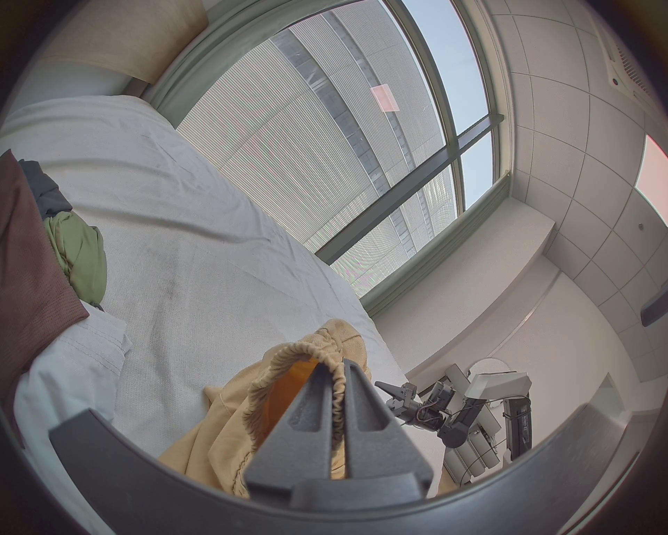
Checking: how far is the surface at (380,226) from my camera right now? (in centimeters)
151.0 centimeters.
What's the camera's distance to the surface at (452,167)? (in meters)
1.436 meters.
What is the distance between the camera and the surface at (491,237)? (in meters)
1.762 meters.
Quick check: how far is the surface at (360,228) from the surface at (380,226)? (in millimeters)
224 millimeters.
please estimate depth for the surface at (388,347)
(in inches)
73.2 inches.
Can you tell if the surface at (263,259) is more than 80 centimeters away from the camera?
Nope.
